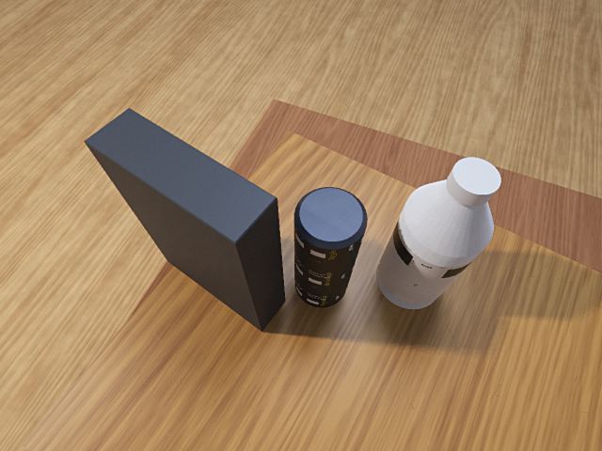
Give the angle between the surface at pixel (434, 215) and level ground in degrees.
59

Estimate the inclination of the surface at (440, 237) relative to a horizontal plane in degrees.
59

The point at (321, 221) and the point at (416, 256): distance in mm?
83

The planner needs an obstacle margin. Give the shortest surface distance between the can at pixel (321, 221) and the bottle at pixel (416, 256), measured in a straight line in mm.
31

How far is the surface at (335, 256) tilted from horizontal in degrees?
90

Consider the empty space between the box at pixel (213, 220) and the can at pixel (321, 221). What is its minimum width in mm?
14

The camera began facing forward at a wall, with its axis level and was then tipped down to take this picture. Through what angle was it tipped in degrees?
60

